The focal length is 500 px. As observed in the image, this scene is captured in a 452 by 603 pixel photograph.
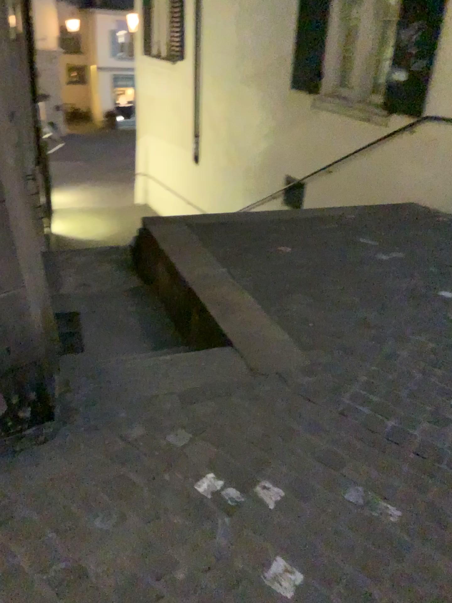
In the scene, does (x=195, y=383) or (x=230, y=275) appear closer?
(x=195, y=383)

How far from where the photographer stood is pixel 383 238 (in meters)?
4.25

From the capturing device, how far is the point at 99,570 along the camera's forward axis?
136cm

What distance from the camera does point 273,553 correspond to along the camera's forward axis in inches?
57.9

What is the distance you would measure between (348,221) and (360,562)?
3.62 metres

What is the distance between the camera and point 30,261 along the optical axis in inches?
69.8

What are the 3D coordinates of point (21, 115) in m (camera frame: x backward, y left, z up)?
(-2.06, 0.84, 0.74)

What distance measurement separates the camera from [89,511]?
1552 millimetres

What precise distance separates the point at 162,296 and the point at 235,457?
2.36 m

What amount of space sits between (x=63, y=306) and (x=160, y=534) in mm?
2704

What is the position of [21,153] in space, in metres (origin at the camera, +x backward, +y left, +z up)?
(-1.95, 0.79, 0.55)

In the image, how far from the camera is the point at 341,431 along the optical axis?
2.01m

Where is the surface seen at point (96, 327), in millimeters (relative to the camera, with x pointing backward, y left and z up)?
(-3666, 942, -238)

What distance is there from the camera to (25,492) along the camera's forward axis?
5.24 ft

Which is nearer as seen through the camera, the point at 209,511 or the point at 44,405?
the point at 209,511

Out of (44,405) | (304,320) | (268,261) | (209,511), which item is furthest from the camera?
(268,261)

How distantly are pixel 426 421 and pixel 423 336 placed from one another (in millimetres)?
755

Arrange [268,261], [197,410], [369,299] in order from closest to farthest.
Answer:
[197,410] → [369,299] → [268,261]

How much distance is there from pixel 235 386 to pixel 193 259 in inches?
61.8

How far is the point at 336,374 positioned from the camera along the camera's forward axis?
2375 millimetres

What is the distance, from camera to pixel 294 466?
1.82m

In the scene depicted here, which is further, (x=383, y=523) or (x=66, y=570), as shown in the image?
(x=383, y=523)

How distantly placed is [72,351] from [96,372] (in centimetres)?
51
